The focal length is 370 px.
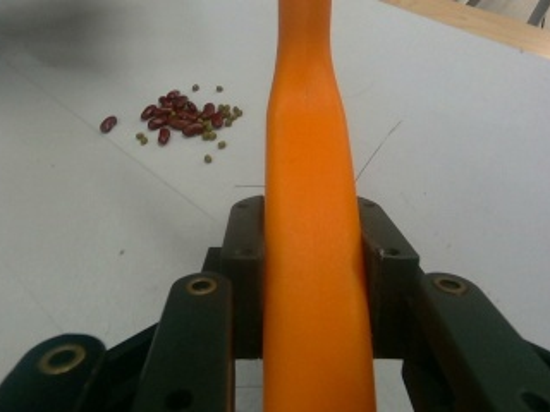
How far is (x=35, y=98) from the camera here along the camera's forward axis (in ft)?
0.906

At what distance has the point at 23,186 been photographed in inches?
8.87

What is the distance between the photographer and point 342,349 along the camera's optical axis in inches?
2.88

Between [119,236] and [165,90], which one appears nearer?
[119,236]

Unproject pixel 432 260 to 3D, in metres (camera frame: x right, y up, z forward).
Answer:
(0.084, -0.029, 0.201)

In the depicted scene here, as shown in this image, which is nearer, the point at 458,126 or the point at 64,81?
the point at 458,126

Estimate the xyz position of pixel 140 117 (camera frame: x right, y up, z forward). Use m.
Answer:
(-0.096, 0.063, 0.264)

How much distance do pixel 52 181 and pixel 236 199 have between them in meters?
0.116

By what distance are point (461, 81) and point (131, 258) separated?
0.911 ft

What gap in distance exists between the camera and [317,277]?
81mm

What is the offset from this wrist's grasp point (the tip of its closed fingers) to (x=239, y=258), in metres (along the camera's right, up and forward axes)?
(-0.014, -0.004, -0.036)

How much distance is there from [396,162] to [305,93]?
147 mm

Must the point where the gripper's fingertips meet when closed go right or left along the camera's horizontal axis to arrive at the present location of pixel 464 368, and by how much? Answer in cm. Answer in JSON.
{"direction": "right", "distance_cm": 2.0}

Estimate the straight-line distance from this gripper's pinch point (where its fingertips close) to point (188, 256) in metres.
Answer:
0.104

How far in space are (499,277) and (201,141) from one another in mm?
193

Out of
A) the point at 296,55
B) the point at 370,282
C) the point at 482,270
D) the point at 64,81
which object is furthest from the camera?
the point at 64,81

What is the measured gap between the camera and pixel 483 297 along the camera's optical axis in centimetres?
6.8

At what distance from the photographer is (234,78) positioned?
0.967 feet

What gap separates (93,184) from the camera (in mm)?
228

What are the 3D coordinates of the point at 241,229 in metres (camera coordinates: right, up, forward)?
(-0.008, -0.006, 0.089)

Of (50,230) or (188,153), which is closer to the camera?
(50,230)

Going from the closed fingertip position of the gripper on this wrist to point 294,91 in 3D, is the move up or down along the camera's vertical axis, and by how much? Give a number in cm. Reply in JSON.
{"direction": "up", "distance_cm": 4.2}

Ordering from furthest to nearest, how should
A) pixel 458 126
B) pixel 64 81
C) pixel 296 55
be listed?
pixel 64 81 → pixel 458 126 → pixel 296 55

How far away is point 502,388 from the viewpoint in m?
0.048

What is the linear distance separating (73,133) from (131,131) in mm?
40

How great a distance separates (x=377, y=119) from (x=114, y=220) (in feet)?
0.619

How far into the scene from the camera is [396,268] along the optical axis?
0.076m
